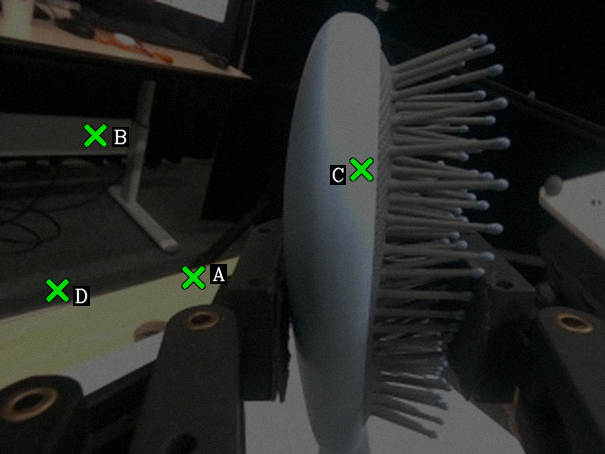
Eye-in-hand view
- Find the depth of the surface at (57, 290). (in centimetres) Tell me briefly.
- 133.4 cm from the camera.
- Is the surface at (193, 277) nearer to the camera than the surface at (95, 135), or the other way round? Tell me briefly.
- The surface at (193, 277), I think.
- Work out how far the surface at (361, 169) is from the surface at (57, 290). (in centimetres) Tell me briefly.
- It comes to 150.2 cm.
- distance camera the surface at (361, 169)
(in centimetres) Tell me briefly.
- Estimated at 6.9 cm.
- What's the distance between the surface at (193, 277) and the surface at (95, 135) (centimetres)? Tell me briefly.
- About 129.3 cm.
